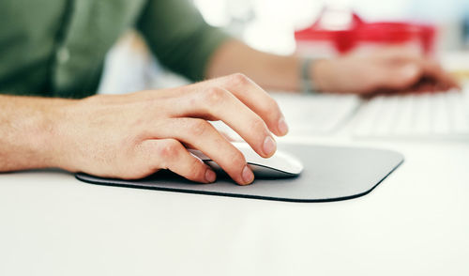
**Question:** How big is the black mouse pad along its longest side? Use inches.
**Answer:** ~9.5 in.

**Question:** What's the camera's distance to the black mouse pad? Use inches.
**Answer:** ~20.2 in.

